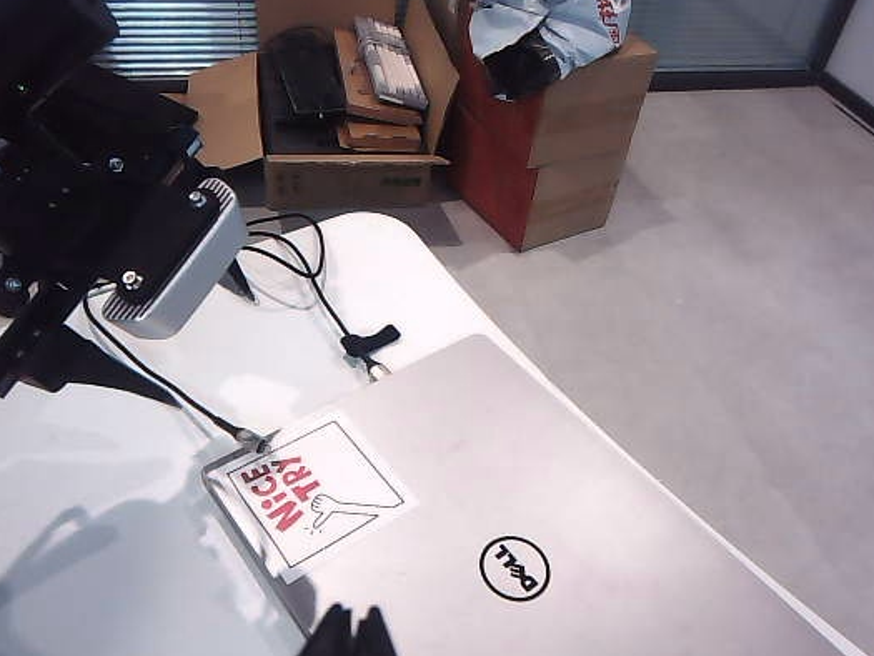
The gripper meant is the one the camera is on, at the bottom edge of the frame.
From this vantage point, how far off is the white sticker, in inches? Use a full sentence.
The z-distance from the camera to the white sticker is 17.9 inches.
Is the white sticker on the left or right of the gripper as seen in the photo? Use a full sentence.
The white sticker lies to the gripper's left.
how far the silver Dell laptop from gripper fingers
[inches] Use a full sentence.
The distance separating the silver Dell laptop from the fingertips is 13.7 inches.
